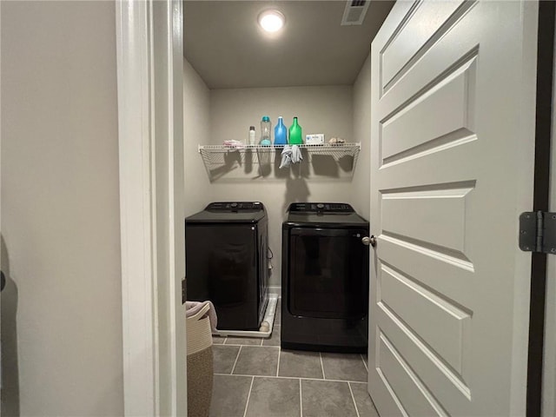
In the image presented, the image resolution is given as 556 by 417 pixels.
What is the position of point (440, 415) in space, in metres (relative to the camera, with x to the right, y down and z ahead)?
(0.56, 0.71, 0.74)

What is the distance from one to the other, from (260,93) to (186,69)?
83cm

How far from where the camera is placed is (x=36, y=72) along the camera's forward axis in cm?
49

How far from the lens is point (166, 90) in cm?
48

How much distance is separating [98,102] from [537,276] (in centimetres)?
111

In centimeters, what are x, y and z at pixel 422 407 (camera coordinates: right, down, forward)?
(55, 75, 82)

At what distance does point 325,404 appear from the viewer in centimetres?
125

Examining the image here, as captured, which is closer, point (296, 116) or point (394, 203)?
point (394, 203)

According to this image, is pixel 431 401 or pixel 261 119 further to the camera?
pixel 261 119

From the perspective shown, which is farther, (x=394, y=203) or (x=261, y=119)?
(x=261, y=119)

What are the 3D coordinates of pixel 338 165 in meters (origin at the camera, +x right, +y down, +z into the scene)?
(0.69, -0.49, 2.46)

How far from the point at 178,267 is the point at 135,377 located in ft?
0.79

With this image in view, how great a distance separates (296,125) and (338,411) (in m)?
2.27

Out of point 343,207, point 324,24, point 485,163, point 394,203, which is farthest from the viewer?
point 343,207

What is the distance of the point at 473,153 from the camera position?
621mm

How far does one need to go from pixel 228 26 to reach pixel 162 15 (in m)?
1.44

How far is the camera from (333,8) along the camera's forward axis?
142 centimetres

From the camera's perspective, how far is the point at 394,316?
1027 mm

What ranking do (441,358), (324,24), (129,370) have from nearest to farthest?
(129,370) → (441,358) → (324,24)

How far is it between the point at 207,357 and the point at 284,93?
2524 millimetres

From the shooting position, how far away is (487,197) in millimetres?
584

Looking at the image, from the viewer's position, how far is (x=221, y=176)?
101 inches

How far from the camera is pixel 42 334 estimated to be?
51 centimetres
